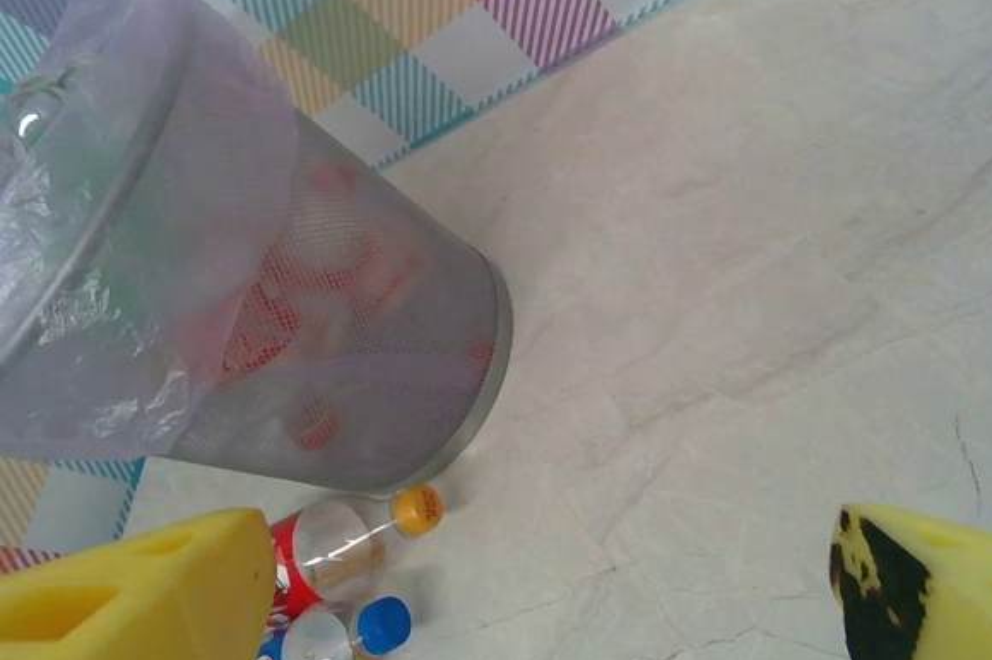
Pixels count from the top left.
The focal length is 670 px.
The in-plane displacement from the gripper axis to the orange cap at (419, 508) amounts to 78 millimetres to the left and 240 millimetres down.
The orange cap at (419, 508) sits 356 millimetres from the gripper's fingertips.
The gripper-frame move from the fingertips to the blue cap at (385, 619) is 96 millimetres to the left, 289 millimetres down and 207 millimetres forward.
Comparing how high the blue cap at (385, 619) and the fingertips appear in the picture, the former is lower.
